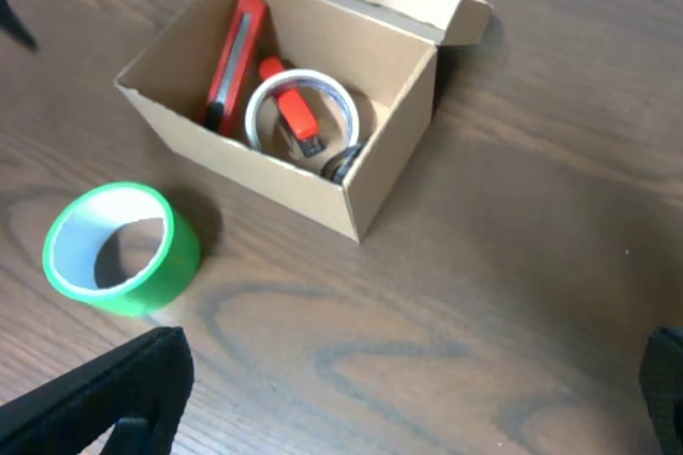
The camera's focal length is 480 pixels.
Suppose a toy car drives from the green roll seen at column 118, row 204 straight to the photo's left side. Does it have to cross the middle of the photo?

no

Seen from the camera, to align the gripper with the green roll seen at column 118, row 204, should I move the green roll seen at column 118, row 204 right or left?

right

